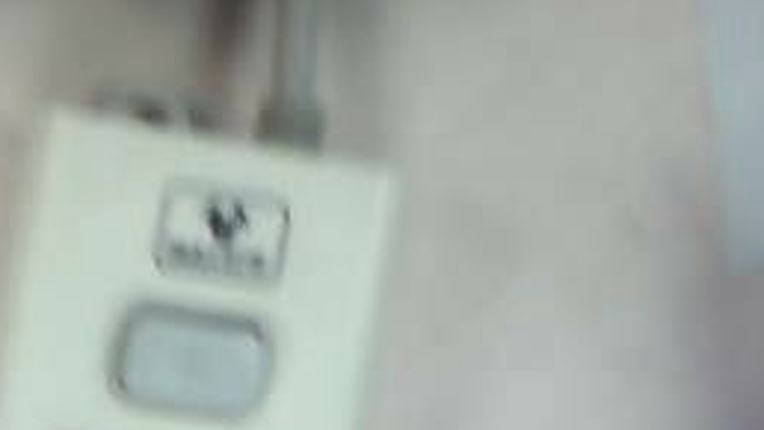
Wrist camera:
From the image, the width of the button @ [188, 363] is estimated at 1.4 centimeters.
The longest visible dimension of the button @ [188, 363] is 2.2 centimeters.
